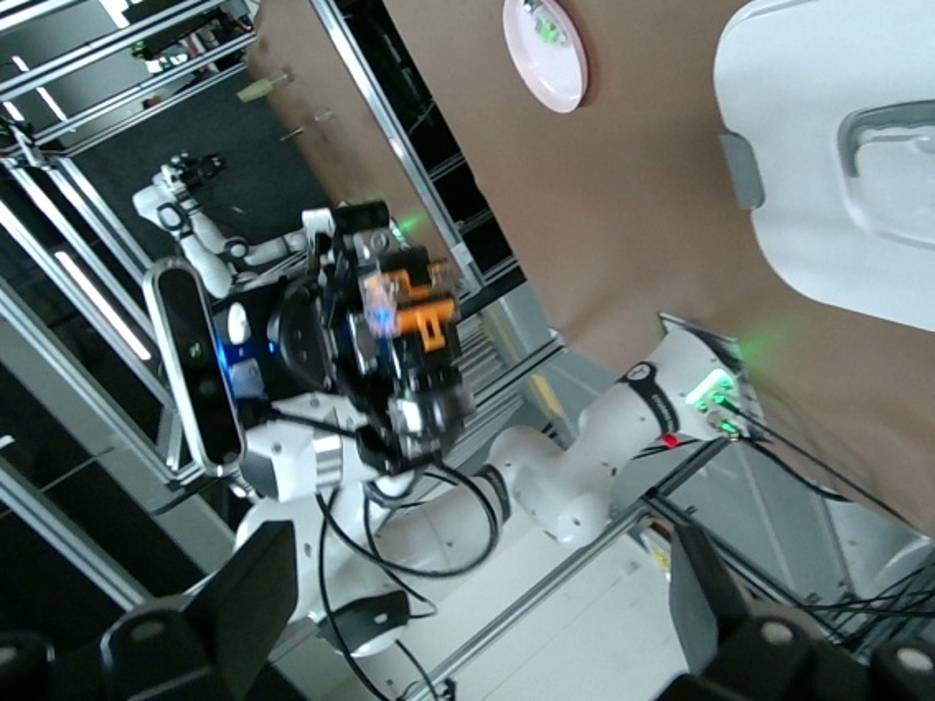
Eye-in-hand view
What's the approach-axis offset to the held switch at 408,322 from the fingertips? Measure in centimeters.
7.3

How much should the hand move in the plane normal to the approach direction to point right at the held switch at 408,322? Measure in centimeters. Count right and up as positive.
[-3.3, 4.6]

